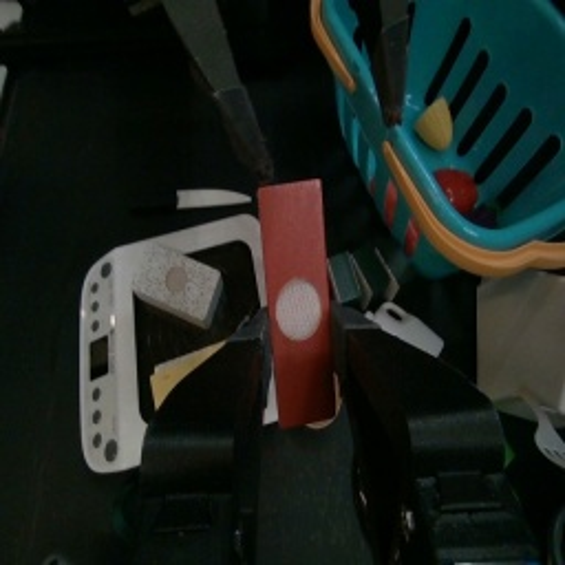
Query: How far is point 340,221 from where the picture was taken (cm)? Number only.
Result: 38.1
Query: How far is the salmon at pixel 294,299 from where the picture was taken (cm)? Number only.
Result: 13.2
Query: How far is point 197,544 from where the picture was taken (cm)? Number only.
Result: 6.5
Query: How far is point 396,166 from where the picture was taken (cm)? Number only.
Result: 25.5
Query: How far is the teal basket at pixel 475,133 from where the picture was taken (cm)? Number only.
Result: 36.9
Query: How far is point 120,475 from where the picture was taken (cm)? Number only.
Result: 29.2
